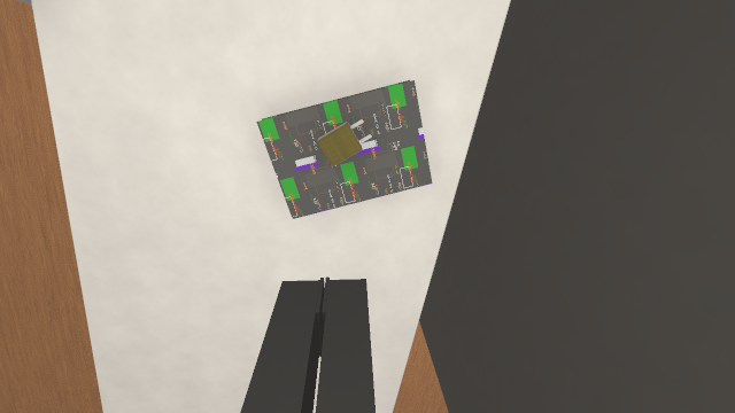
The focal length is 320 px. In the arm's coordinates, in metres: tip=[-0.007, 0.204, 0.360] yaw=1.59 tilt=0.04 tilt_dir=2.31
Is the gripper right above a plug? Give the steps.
Plug: pixel (341, 142)
Going straight down, the gripper lands at: (336, 144)
Offset right in the image ≈ 0.006 m
Offset up in the image ≈ 0.002 m
Image right, in the arm's axes = (cos(yaw), sin(yaw)) = (cos(1.59), sin(1.59)) = (-0.019, 1.000)
Image up, in the arm's axes = (-sin(yaw), cos(yaw)) = (-1.000, -0.019)
Move = offset right × image right + offset up × image up = 0.006 × (-0.019, 1.000) + 0.002 × (-1.000, -0.019) = (-0.002, 0.006) m
Goal = tip + move = (-0.007, 0.204) + (-0.002, 0.006) = (-0.009, 0.210) m
Distance to move = √((-0.002)² + 0.006²) = 0.006 m
Lined up (within 0.02 m)? 0.006 < 0.02, so yes
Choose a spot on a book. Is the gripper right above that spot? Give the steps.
Book: pixel (361, 173)
Going straight down, the gripper lands at: (336, 144)
Offset right in the image ≈ 0.029 m
Offset up in the image ≈ -0.042 m
Image right, in the arm's axes = (cos(yaw), sin(yaw)) = (cos(1.59), sin(1.59)) = (-0.019, 1.000)
Image up, in the arm's axes = (-sin(yaw), cos(yaw)) = (-1.000, -0.019)
Move = offset right × image right + offset up × image up = 0.029 × (-0.019, 1.000) + (-0.042) × (-1.000, -0.019) = (0.041, 0.030) m
Goal = tip + move = (-0.007, 0.204) + (0.041, 0.030) = (0.034, 0.234) m
Distance to move = √(0.041² + 0.030²) = 0.051 m
Lined up (within 0.02 m)? 0.051 ≥ 0.02, so no
